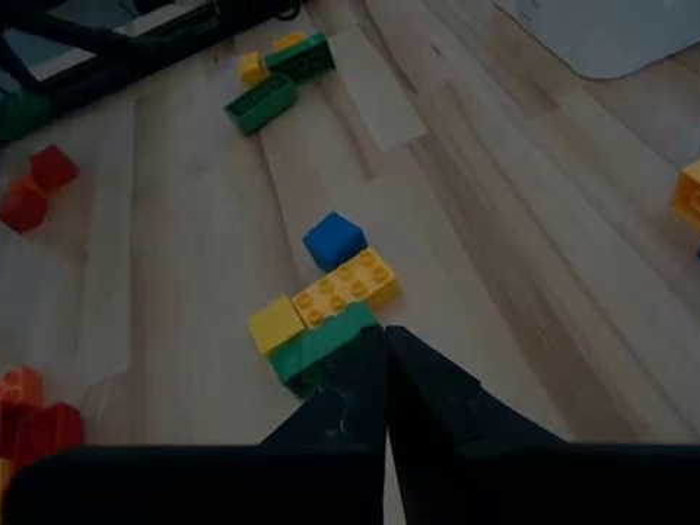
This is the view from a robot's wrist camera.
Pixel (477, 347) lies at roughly 275 mm from the camera.
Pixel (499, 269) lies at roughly 300 mm from the camera.
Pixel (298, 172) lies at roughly 405 mm from the camera.
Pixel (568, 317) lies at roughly 271 mm from the camera.
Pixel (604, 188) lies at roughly 312 mm from the camera.
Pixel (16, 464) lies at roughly 289 mm from the camera.
